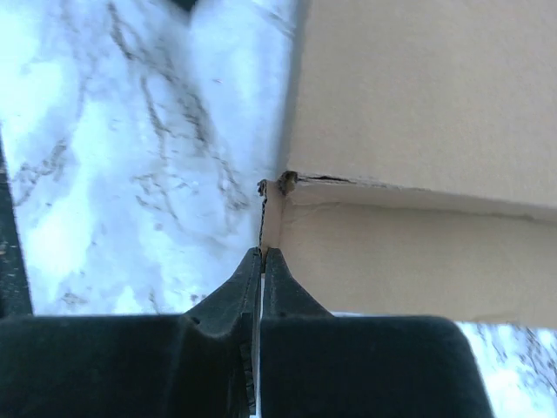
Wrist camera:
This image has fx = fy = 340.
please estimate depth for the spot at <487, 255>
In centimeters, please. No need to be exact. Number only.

16

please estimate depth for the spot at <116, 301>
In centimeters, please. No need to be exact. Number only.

18

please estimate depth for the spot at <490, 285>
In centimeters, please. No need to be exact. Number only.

16

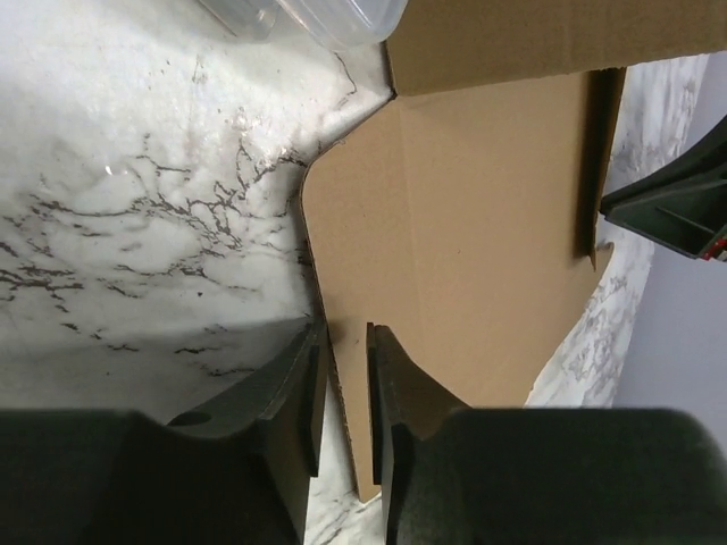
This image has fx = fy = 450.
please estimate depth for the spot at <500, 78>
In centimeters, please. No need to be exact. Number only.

13

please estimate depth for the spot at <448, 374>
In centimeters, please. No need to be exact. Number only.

24

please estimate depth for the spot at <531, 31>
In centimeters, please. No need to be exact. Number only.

12

